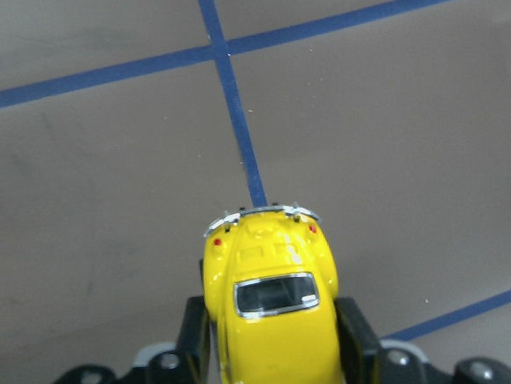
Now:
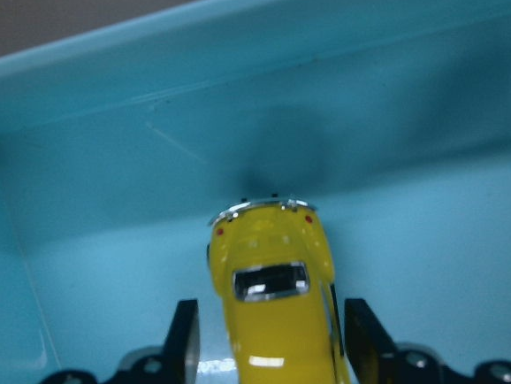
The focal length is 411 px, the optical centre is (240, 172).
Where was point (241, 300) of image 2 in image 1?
moved
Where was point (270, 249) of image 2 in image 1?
moved
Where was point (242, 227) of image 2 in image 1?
moved
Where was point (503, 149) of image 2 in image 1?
out of view
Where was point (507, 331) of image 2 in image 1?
out of view
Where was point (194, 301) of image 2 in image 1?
moved
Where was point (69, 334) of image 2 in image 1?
out of view
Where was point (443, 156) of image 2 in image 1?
out of view
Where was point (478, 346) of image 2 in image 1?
out of view
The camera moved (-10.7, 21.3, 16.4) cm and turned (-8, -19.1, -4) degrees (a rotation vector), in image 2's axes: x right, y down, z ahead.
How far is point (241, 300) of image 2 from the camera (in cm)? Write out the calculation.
In image 1: it moved, so can't triangulate
Estimated depth ≈ 12.7 cm
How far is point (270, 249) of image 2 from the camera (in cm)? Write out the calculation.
In image 1: it moved, so can't triangulate
Estimated depth ≈ 13.2 cm
